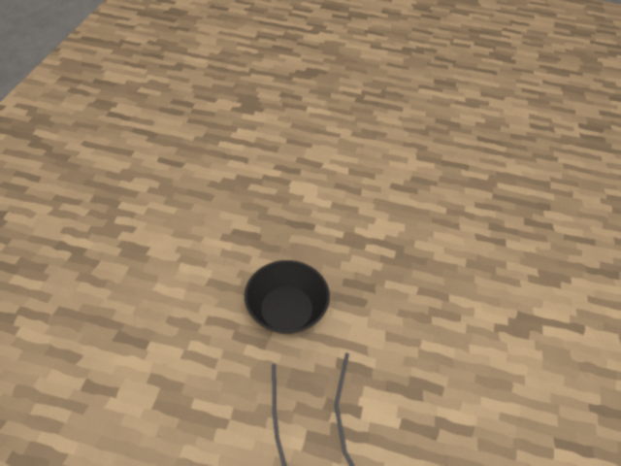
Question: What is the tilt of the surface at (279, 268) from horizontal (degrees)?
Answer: 64

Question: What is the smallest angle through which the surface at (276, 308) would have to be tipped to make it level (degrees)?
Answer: 0

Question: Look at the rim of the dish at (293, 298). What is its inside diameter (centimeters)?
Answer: 6.1

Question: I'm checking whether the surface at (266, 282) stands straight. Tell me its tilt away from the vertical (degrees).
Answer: 29

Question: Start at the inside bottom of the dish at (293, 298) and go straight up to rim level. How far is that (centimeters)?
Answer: 2.0

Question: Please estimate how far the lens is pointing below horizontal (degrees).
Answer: 51

